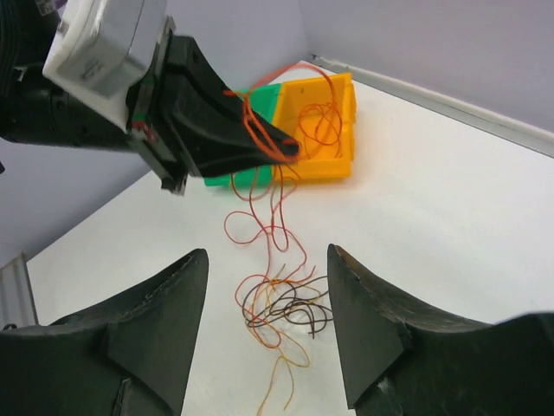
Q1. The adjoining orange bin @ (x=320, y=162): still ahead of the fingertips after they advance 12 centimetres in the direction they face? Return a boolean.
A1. true

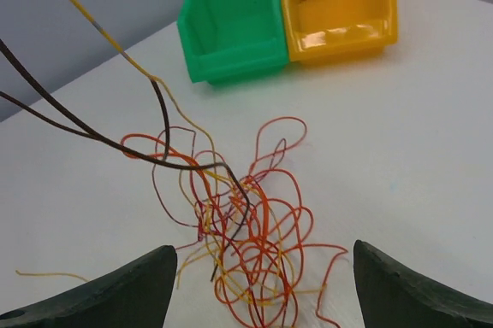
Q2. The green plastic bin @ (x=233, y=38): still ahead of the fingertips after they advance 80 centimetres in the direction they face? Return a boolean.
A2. false

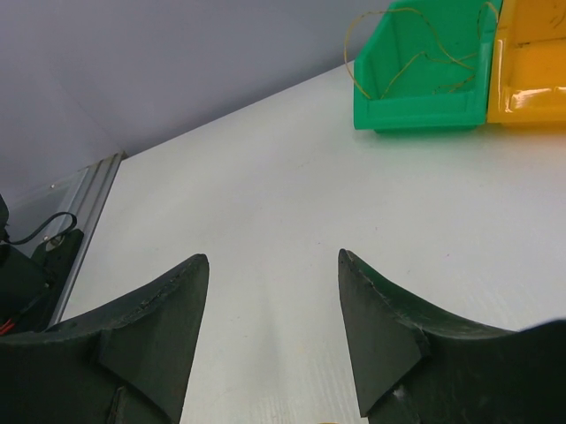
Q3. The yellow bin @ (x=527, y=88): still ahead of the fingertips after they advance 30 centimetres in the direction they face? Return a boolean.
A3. false

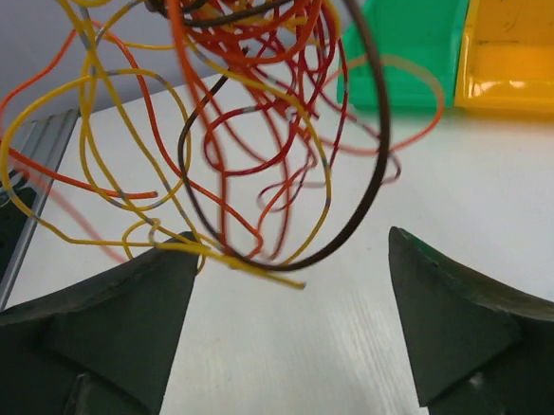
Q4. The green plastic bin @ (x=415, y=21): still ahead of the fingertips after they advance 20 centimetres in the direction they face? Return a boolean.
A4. true

